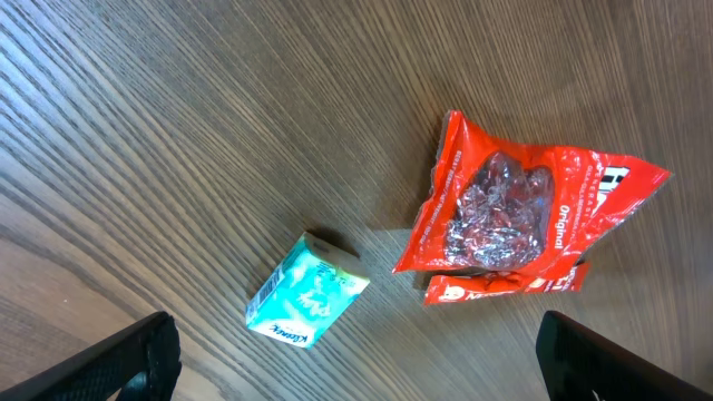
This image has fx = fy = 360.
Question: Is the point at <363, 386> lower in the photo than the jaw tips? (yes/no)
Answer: Yes

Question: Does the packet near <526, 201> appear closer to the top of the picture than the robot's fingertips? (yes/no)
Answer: Yes

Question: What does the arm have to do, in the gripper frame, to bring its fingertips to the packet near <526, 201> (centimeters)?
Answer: 10.6 centimetres right / 2.7 centimetres down / 13.2 centimetres forward

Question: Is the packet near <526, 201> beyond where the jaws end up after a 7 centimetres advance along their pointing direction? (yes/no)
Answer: Yes

